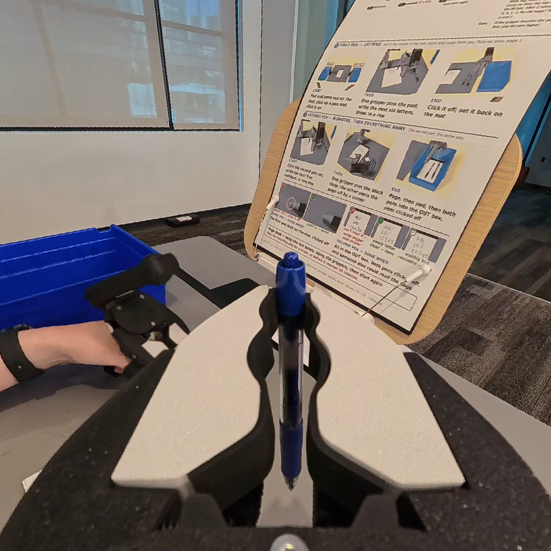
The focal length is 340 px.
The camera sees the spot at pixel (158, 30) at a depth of 2.91 m.
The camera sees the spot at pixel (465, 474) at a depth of 0.06 m.
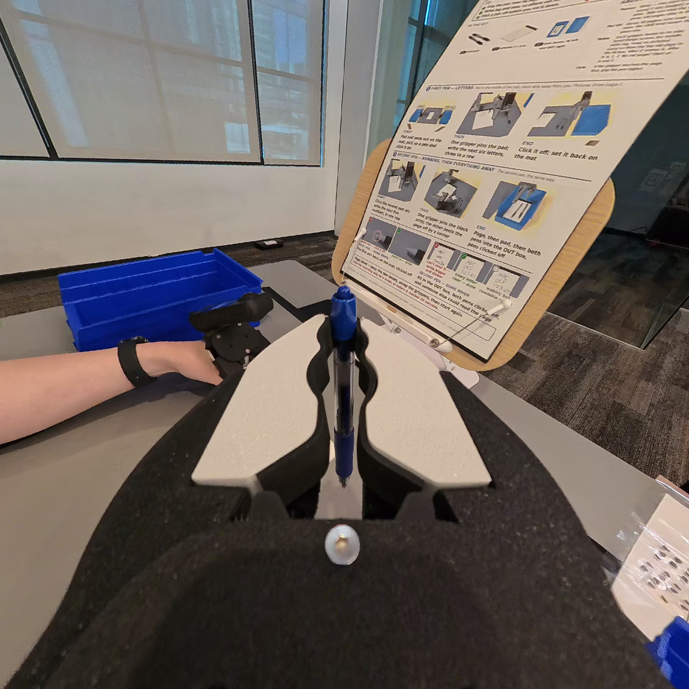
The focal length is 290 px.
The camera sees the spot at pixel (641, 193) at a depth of 4.37 m.
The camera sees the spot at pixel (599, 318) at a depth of 2.42 m.
